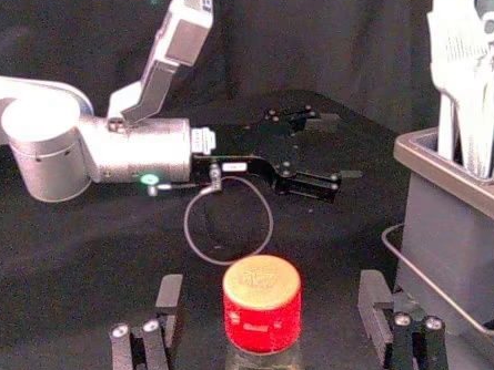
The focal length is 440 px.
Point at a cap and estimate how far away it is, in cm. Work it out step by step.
Pixel: (261, 285)
Edges: (261, 255), (261, 352)
Size in the image = 352 - 255 = 97 px
Physical size ≈ 3.4 cm
Distance from the camera = focal length × physical size / size in the image = 440 × 3.4 / 97 = 15.4 cm
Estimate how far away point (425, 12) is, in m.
0.856
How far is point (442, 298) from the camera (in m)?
0.283
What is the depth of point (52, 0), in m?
0.698
